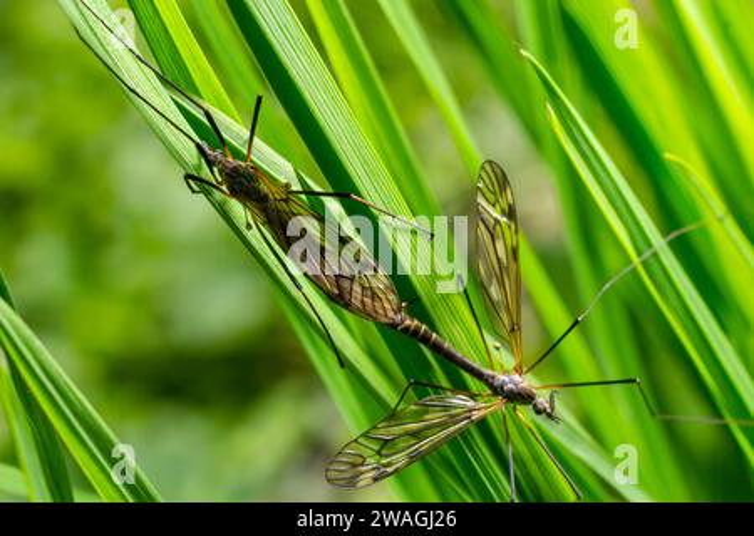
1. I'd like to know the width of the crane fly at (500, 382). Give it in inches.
around 1.3 in
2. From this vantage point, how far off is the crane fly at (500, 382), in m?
around 0.107 m
